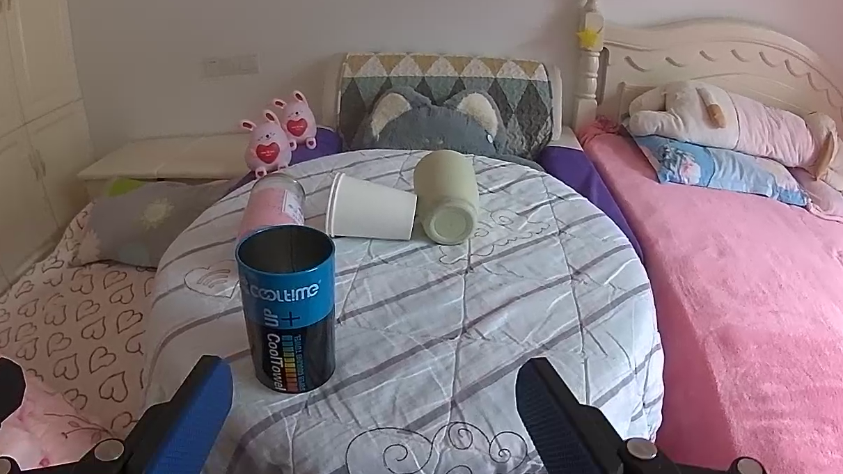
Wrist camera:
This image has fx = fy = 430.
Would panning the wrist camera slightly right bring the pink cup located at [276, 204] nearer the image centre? No.
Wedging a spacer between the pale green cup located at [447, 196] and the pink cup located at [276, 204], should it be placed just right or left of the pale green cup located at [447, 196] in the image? Left.
